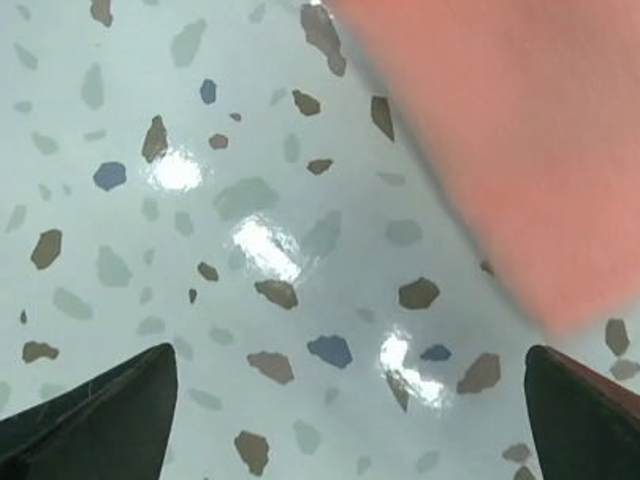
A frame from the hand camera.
Input: Fingertips: closer than 6 cm to the pink towel at column 615, row 72? Reply YES or NO.
Output: NO
